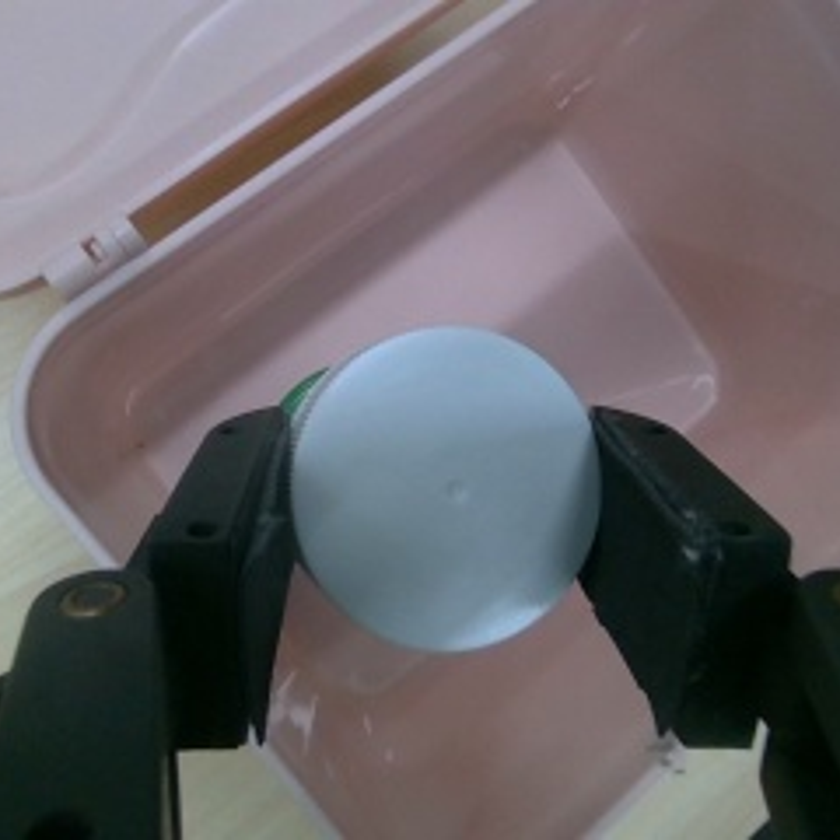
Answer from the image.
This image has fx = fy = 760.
To pick up the round grey-capped jar at (446, 488), how wide is it across?
Answer:
Approximately 1.5 inches.
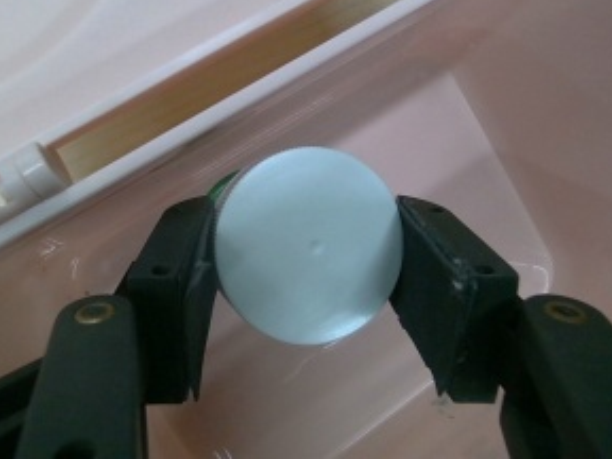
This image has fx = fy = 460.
To pick up the round silver-topped can at (309, 245), how wide is it across?
Answer:
Approximately 1.5 inches.
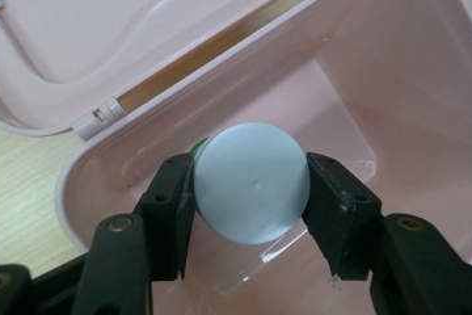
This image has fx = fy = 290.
To pick up the round grey-capped container at (252, 190), how wide is it across?
Answer:
Approximately 1.5 inches.
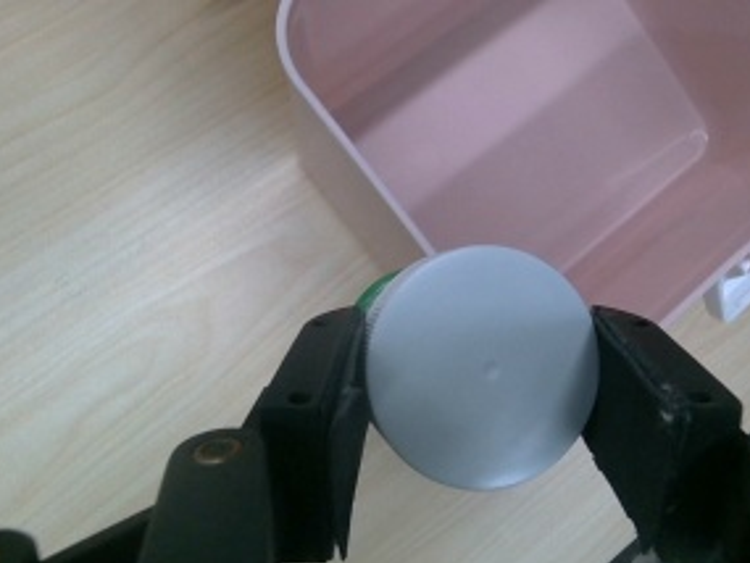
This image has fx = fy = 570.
To pick up the jar at (482, 367), how wide is it across?
Answer:
Approximately 1.5 inches.
